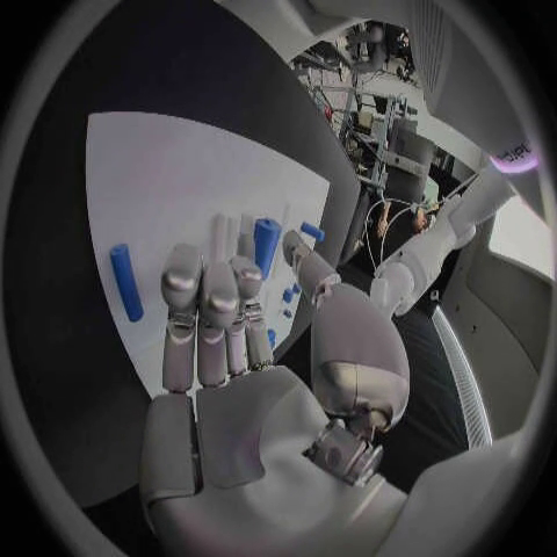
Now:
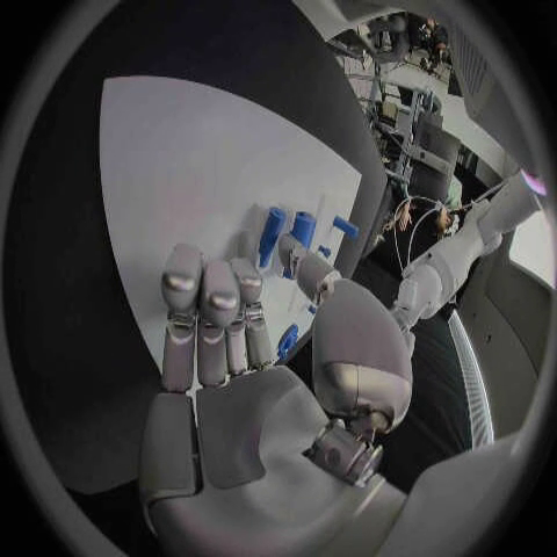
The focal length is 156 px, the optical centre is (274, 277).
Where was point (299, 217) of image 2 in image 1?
[265, 225]
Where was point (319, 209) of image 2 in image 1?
[285, 217]
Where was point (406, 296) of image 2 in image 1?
[378, 294]
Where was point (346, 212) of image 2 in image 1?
[316, 219]
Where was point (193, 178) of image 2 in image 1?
[168, 195]
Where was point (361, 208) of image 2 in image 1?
[333, 214]
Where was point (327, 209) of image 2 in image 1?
[294, 216]
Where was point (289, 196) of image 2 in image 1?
[255, 207]
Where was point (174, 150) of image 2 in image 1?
[152, 173]
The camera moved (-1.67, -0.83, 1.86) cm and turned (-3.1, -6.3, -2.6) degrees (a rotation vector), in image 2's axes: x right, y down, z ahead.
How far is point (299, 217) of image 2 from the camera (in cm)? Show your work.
In image 1: (265, 225)
Lens distortion: too large to triangulate
Estimated depth ≈ 14.9 cm
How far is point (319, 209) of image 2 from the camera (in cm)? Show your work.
In image 1: (285, 217)
Lens distortion: too large to triangulate
Estimated depth ≈ 21.0 cm
